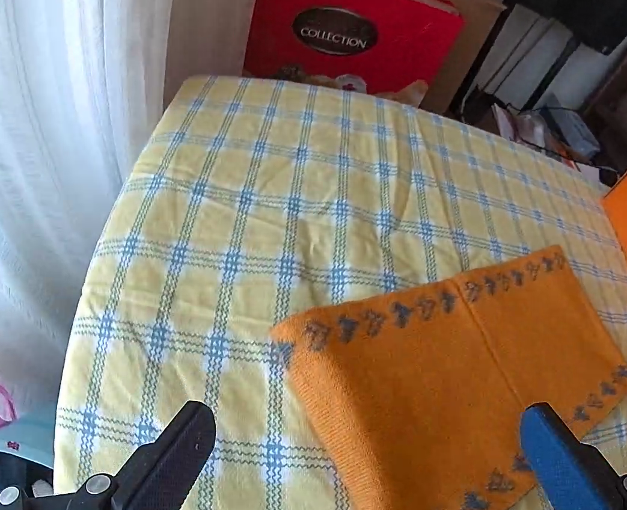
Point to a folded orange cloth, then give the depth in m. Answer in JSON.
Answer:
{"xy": [449, 387], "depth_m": 0.160}

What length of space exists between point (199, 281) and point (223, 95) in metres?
0.172

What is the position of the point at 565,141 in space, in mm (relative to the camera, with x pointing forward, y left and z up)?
(782, -643, 323)

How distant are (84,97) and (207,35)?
0.177 metres

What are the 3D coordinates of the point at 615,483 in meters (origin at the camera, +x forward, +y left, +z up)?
(0.049, -0.065, -0.049)

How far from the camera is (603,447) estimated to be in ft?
0.528

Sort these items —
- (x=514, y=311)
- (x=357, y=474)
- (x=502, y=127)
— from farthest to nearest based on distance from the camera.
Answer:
1. (x=502, y=127)
2. (x=514, y=311)
3. (x=357, y=474)

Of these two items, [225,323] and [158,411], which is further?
[225,323]

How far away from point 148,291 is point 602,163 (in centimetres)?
100.0

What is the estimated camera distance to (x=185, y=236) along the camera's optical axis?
19.8 cm

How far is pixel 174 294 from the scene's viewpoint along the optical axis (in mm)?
177

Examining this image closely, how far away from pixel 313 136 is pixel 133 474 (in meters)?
0.241

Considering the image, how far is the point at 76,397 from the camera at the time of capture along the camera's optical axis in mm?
139

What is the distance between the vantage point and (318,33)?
0.452 m

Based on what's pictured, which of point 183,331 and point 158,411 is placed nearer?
point 158,411

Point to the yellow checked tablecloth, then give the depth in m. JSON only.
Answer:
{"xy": [275, 225], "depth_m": 0.211}

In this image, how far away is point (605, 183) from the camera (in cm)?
67.0

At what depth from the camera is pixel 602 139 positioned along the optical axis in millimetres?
746

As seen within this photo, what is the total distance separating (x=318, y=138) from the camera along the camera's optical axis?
0.861 ft
